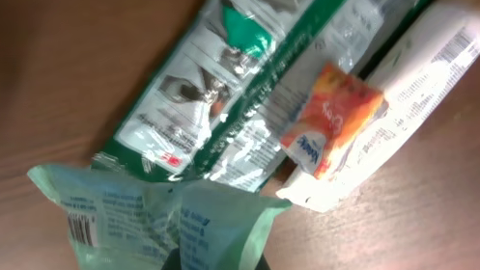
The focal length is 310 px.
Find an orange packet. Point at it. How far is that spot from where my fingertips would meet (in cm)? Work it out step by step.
Where the fingertips would meet: pixel (209, 267), depth ≈ 9.5 cm
Orange packet: pixel (345, 103), depth ≈ 21.5 cm
Ahead = object depth − fingertip depth = 21.5 − 9.5 = 12.0 cm
Right of the fingertips ≈ 9.3 cm
Down from the fingertips ≈ -6.8 cm
Total distance = √(ahead² + right² + down²) = √(12.0² + 9.3² + (-6.8)²) = 16.6 cm
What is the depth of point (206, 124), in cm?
25.3
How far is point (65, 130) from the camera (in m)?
0.259
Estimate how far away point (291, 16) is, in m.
0.228
